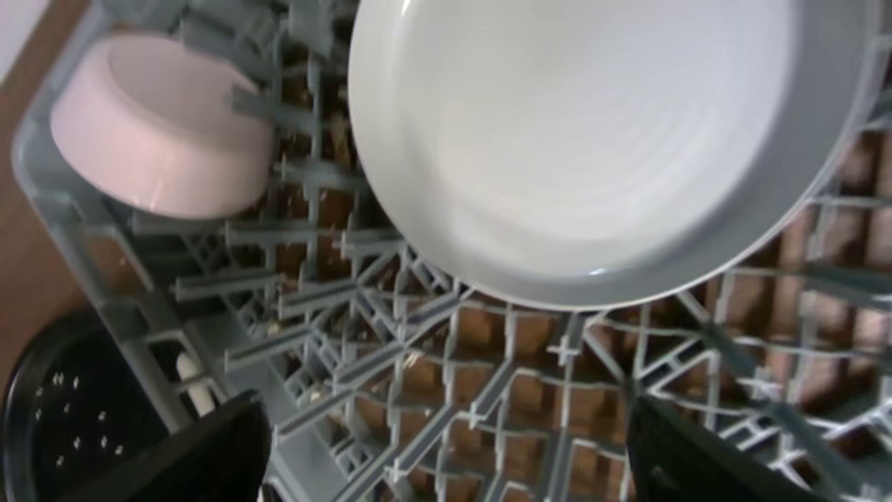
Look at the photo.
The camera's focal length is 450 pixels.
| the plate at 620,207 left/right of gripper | Right. |
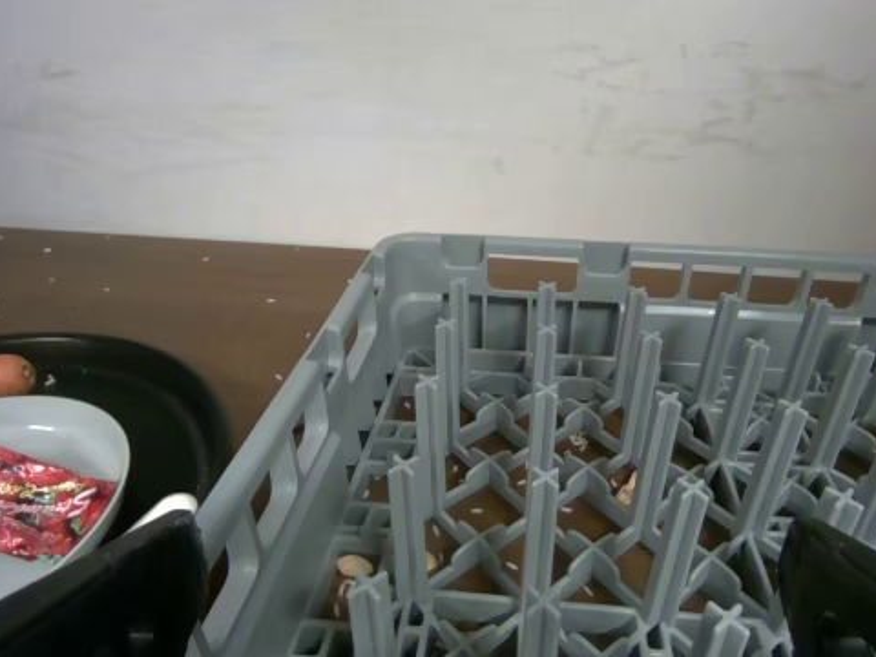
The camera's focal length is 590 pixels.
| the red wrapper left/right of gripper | Left. |
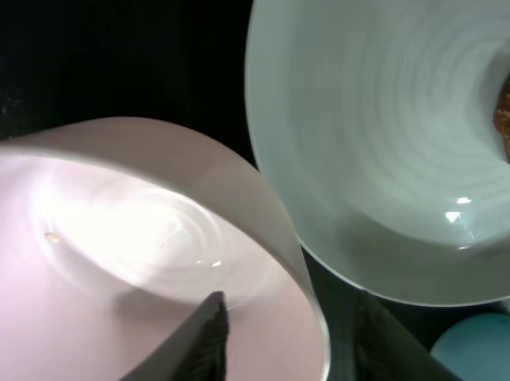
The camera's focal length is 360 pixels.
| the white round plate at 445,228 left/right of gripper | Right. |
